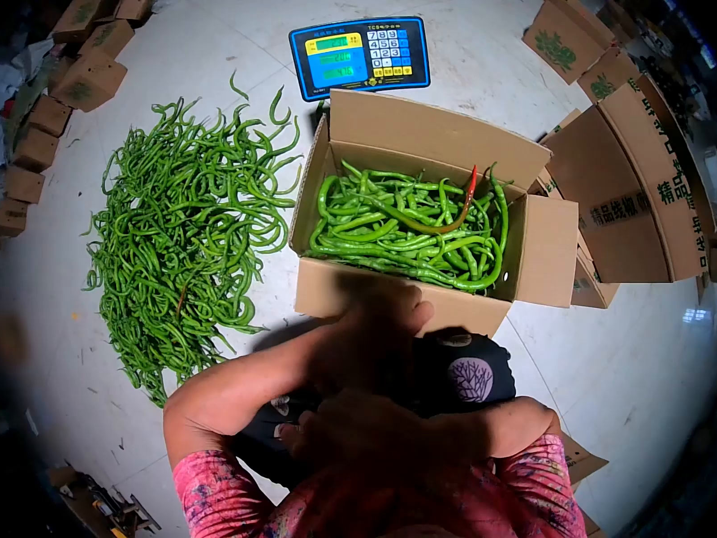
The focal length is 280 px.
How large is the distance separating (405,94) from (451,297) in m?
0.73

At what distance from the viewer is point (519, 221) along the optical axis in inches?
16.84

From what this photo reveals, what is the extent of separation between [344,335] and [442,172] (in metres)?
0.32

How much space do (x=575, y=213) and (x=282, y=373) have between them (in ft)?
1.61

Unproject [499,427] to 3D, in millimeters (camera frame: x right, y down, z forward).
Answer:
(141, 156, 215)

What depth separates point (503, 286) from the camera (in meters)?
0.45

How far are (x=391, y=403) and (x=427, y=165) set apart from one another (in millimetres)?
368

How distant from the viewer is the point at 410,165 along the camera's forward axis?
441 millimetres

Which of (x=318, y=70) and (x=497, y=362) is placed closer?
(x=497, y=362)

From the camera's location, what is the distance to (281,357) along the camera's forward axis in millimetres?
275

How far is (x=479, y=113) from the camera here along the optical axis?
0.76 meters

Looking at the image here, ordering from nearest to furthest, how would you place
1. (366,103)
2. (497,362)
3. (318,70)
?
(497,362) < (366,103) < (318,70)

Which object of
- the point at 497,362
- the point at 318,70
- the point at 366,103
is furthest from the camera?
the point at 318,70

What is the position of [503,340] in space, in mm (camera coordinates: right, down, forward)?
(466, 226, 775)

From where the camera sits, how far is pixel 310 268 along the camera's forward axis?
15.66 inches

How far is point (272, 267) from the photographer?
2.391ft

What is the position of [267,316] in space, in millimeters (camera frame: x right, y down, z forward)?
(-249, 129, 721)

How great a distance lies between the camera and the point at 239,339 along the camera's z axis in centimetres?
71.6

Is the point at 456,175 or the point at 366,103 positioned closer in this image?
the point at 366,103

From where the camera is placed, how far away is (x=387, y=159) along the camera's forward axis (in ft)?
1.45

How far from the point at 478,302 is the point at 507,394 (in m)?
0.17

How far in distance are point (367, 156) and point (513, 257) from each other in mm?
307
